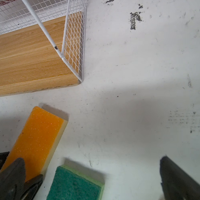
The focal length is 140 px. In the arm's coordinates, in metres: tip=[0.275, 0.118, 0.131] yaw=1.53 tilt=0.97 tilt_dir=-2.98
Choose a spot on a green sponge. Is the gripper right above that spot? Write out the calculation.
Green sponge: at (73, 189)
Going straight down, the gripper lands at: (115, 162)
Offset right in the picture ~ -0.057 m
Offset up in the picture ~ -0.029 m
Picture right, in the arm's axes = (cos(yaw), sin(yaw)) = (cos(1.53), sin(1.53)) = (0.041, 0.999)
Picture up, in the arm's axes = (-sin(yaw), cos(yaw)) = (-0.999, 0.041)
Move = offset right * picture right + offset up * picture up = -0.057 * (0.041, 0.999) + (-0.029) * (-0.999, 0.041) = (0.027, -0.058) m
New position = tip + move = (0.275, 0.118) + (0.027, -0.058) = (0.302, 0.060) m
Distance to move = sqrt(0.027**2 + (-0.058)**2) = 0.064 m
Lined up (within 0.02 m)? 0.064 >= 0.02, so no
